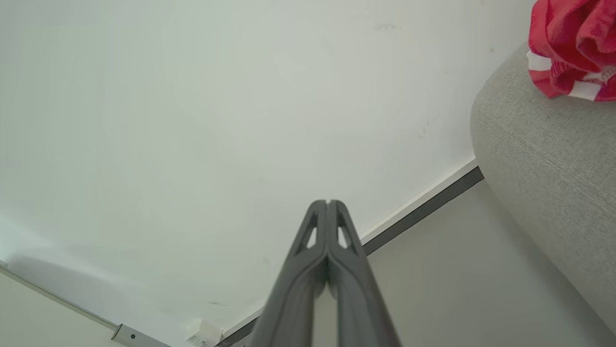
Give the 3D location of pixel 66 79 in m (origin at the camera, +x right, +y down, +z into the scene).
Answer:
(-0.500, -0.194, 0.643)

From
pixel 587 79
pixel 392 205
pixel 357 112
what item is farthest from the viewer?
pixel 392 205

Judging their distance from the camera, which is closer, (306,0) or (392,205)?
(306,0)

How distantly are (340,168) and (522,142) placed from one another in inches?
17.93

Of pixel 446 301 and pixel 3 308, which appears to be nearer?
pixel 446 301

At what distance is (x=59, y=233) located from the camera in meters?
0.860

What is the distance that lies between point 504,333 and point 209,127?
0.703 m

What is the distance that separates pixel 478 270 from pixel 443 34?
473mm

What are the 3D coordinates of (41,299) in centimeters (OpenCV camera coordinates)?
(-69.6, 32.8, 77.1)

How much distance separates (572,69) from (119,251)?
105.8cm

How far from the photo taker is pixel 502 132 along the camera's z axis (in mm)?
310

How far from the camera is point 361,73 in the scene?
60.4cm

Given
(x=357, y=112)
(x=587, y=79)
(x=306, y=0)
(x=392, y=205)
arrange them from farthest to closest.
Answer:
(x=392, y=205)
(x=357, y=112)
(x=306, y=0)
(x=587, y=79)

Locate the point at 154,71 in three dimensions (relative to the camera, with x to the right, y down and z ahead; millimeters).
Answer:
(-311, -206, 627)

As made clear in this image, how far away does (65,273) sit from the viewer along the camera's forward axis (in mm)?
942

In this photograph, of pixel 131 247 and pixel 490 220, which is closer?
pixel 490 220

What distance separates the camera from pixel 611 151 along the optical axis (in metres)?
0.188

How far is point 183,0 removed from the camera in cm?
56.1

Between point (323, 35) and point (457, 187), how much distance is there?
477mm

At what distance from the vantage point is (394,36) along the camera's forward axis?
56.7cm

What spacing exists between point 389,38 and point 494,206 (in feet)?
1.408

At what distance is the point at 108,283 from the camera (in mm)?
954

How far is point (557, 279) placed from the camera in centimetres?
44.2
